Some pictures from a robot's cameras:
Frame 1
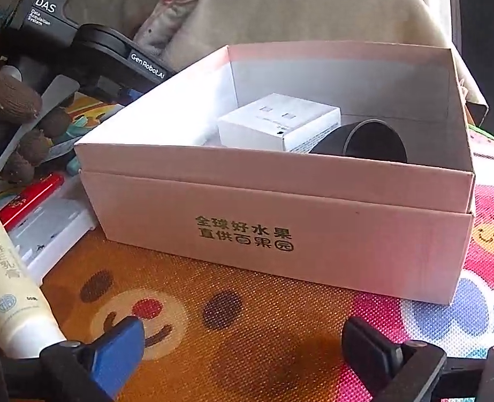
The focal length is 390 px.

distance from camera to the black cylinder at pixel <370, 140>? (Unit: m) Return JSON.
{"result_m": 0.209}
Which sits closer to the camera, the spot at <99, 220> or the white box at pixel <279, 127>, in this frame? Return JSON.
{"result": "spot at <99, 220>"}
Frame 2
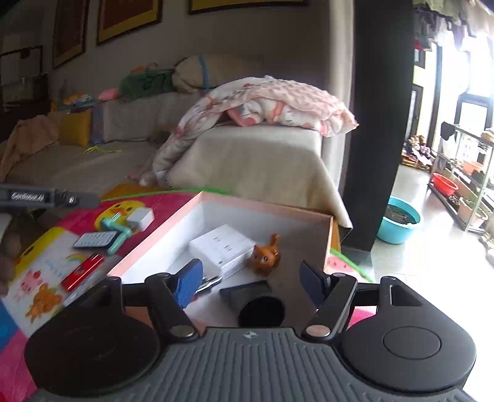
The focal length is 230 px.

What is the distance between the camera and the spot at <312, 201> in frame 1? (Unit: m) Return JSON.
{"result_m": 0.156}
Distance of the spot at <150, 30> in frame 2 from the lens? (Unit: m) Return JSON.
{"result_m": 1.068}
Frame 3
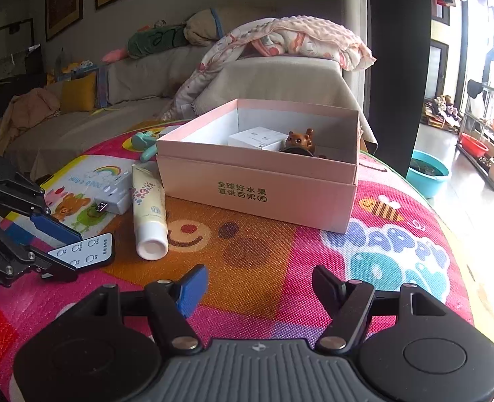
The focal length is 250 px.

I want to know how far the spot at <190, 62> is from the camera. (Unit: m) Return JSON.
{"result_m": 1.091}
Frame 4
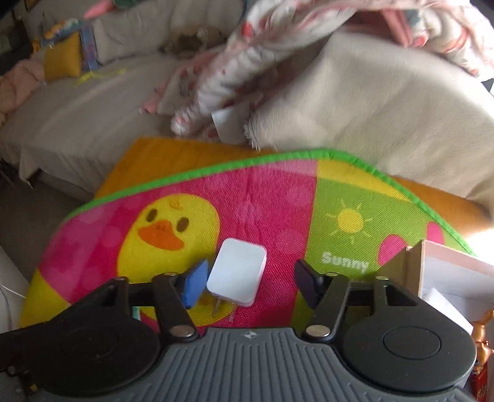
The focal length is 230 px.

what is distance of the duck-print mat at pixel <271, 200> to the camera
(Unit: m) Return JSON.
{"result_m": 0.209}
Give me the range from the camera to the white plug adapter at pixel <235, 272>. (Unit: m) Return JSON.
{"result_m": 0.155}
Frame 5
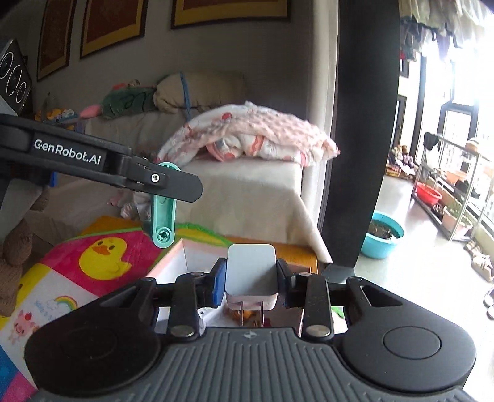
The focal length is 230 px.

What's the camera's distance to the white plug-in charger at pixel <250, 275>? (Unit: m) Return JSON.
{"result_m": 0.119}
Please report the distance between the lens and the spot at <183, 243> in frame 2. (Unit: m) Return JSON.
{"result_m": 0.314}
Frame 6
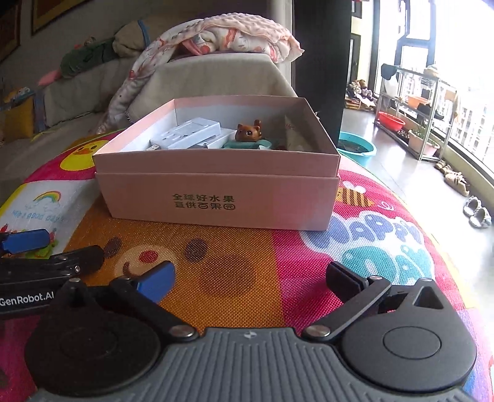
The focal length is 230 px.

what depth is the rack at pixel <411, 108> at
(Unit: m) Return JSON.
{"result_m": 1.592}
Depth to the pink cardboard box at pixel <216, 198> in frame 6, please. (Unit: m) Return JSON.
{"result_m": 0.168}
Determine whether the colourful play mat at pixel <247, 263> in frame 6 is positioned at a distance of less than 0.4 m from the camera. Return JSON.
{"result": true}
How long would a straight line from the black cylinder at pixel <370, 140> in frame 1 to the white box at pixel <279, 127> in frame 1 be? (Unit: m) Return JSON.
{"result_m": 0.079}
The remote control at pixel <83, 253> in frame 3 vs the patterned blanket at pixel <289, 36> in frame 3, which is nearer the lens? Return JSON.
{"result": "remote control"}
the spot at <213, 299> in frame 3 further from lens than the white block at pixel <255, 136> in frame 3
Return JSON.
{"result": false}
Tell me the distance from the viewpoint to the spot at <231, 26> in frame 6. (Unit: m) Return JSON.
{"result_m": 0.373}
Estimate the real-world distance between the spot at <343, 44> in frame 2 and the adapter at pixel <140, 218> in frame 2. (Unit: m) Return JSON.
{"result_m": 0.724}
